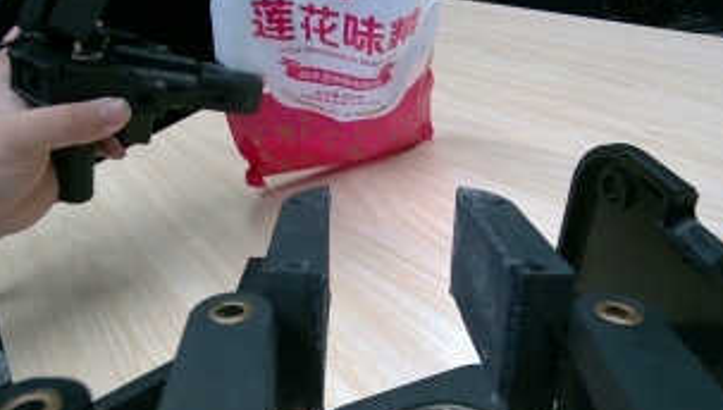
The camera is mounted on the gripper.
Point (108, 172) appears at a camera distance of 491 mm.
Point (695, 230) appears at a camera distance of 101 mm.
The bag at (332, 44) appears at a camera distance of 321 mm.
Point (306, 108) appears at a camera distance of 353 mm.
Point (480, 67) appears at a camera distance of 509 mm.
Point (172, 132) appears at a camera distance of 531 mm.
